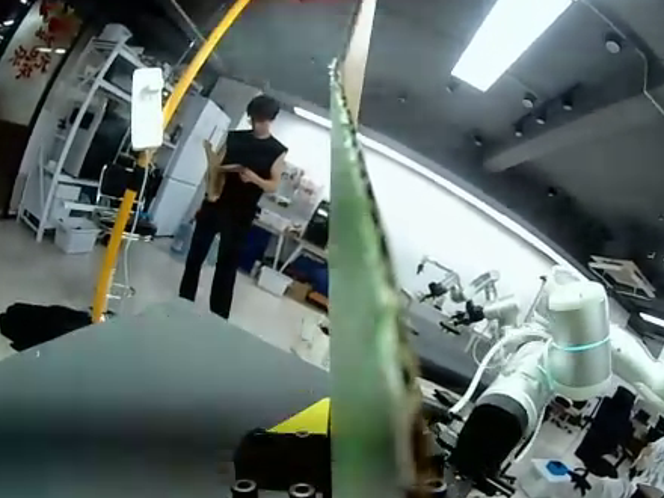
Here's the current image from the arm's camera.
Operator: Which object has the greater depth, the spot at (x=126, y=393) or the spot at (x=193, y=388)?
Robot: The spot at (x=193, y=388).
Operator: In terms of distance to the camera, which is greater: the spot at (x=476, y=94) or the spot at (x=406, y=136)?
Robot: The spot at (x=406, y=136).
Operator: Depth-wise, which is further back, the spot at (x=119, y=139) or the spot at (x=246, y=151)?
Robot: The spot at (x=119, y=139).
Operator: Depth to the spot at (x=465, y=109), please. Roughly is fine.
Robot: 3.5 metres.
